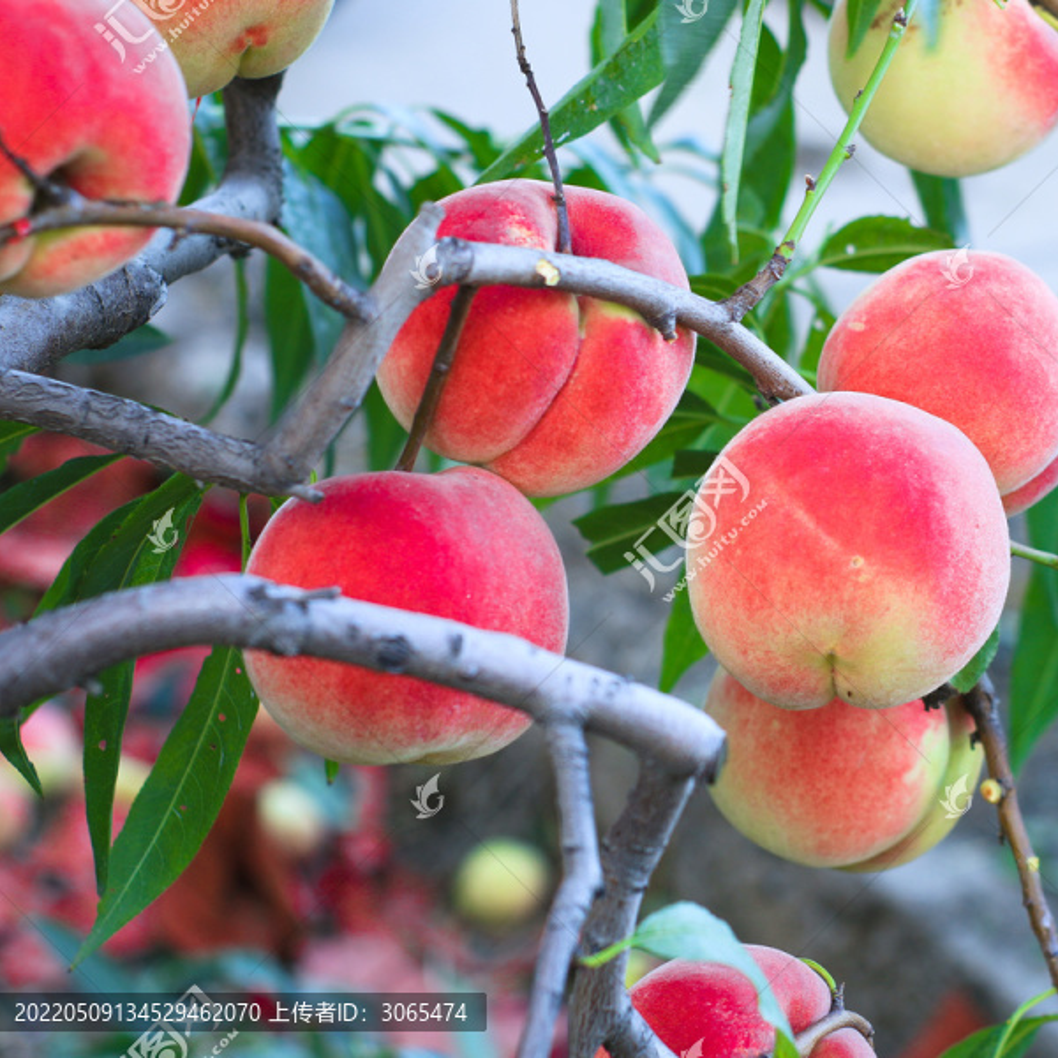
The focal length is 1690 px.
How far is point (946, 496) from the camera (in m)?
0.395
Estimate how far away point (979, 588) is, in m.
0.400
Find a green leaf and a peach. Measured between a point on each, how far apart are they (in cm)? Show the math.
Green leaf: pixel (178, 796), depth ≈ 46.4 cm
Peach: pixel (422, 573), depth ≈ 38.5 cm
Offset across the image ≈ 10.1 cm
Depth offset = 46.4 - 38.5 = 7.9 cm
Total distance = √(offset across the image² + depth offset²) = √(10.1² + 7.9²) = 12.8 cm
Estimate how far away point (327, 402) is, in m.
0.344
